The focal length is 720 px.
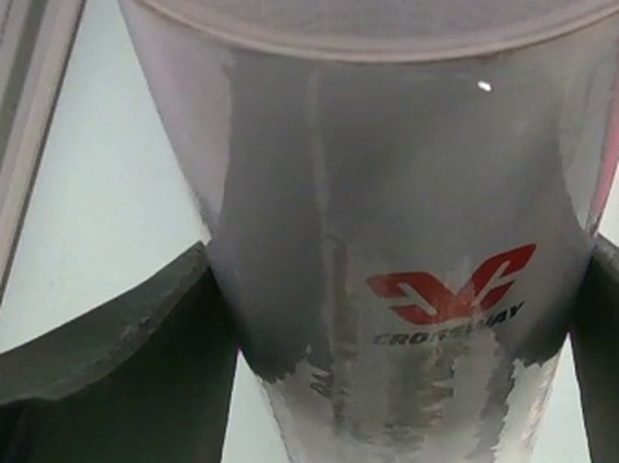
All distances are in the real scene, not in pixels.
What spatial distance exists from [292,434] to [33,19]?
0.977ft

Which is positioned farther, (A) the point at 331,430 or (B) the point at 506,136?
(A) the point at 331,430

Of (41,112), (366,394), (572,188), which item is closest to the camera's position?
(572,188)

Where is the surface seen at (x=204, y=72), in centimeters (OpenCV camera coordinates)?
(-1.1, -1.7, 7.9)

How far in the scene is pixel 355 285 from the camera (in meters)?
0.10

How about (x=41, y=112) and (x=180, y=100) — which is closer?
(x=180, y=100)

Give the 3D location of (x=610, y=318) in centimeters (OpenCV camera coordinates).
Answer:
(4.7, 1.4, 10.8)

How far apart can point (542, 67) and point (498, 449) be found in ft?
0.31

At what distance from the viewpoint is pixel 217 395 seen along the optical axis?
12.5cm

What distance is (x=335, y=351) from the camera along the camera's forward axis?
11.0 cm

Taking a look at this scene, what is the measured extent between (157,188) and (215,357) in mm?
253

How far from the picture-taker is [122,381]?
86mm

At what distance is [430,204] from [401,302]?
0.73 inches

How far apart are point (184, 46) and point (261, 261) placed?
35 mm

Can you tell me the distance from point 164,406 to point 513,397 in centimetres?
6.2

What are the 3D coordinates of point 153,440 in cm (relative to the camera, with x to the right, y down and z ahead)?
(-1.9, 2.6, 9.6)

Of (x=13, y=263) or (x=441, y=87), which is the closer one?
(x=441, y=87)

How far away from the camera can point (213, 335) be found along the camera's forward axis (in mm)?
121

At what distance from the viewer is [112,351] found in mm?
90

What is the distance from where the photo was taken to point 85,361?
0.284 ft

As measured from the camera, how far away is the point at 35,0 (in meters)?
0.37

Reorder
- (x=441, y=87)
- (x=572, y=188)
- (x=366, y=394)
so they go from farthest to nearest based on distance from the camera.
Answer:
1. (x=366, y=394)
2. (x=572, y=188)
3. (x=441, y=87)

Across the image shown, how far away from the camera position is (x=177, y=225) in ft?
1.21
